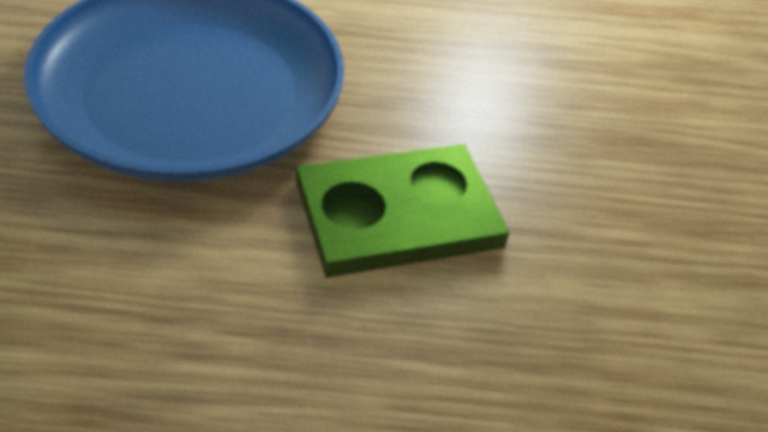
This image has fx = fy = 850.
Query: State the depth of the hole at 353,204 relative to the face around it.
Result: 0.6in
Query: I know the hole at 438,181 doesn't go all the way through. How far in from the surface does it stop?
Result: 0.3in
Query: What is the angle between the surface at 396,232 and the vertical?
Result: 90 degrees
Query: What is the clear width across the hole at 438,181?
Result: 1.6in
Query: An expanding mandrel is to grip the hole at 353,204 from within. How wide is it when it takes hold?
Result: 1.7in
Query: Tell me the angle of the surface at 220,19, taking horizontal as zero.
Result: 17 degrees
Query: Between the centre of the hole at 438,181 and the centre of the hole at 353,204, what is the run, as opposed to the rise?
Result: 2.5in
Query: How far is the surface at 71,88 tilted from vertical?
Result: 72 degrees
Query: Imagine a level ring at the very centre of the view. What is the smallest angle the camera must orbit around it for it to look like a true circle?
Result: 43 degrees
